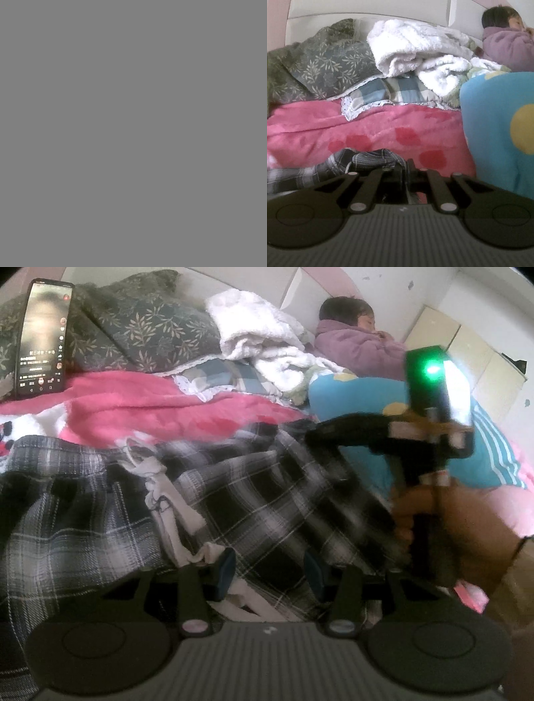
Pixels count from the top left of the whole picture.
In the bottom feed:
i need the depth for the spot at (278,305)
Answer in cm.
About 63 cm.
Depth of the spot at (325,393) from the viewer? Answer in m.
About 0.44 m.
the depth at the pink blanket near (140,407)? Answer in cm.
About 26 cm.
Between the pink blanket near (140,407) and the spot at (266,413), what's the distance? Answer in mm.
About 235 mm.
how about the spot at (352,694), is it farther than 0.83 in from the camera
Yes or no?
Yes.
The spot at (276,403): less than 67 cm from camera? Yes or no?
Yes.
